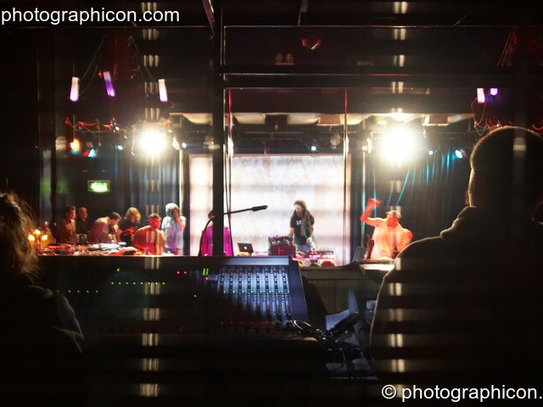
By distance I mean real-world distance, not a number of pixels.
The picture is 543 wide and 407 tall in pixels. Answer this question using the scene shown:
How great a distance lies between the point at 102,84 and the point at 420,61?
4.72m

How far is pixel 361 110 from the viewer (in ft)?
25.8

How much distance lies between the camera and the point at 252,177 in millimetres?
11383

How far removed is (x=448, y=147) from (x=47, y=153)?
9425mm

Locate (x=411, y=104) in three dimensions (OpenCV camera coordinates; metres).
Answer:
(2.67, -1.88, 7.89)

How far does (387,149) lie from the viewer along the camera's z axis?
1126cm

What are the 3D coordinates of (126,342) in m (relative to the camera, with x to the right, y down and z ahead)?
(-0.37, 0.36, 1.09)

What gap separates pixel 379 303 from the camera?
48.6 inches

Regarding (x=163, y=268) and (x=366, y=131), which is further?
(x=366, y=131)

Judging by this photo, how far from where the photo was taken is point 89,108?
3383mm

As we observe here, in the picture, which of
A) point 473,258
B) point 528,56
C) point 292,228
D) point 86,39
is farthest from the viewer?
point 292,228

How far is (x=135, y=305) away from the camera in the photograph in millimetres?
1398

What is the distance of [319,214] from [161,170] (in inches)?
179

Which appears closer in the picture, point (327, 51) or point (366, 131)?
point (327, 51)

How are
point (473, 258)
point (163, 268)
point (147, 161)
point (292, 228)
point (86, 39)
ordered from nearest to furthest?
point (473, 258), point (163, 268), point (86, 39), point (292, 228), point (147, 161)

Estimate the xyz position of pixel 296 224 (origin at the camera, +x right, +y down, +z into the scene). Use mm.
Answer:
(534, 442, 8872)

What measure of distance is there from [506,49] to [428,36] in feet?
10.5

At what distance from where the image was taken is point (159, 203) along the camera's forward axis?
38.8 ft

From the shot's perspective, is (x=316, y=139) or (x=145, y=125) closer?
(x=145, y=125)

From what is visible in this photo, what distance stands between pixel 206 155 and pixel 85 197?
3730 millimetres

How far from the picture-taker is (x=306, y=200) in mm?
11409

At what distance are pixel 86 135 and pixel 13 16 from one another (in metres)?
8.80

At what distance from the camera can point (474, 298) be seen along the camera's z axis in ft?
3.75
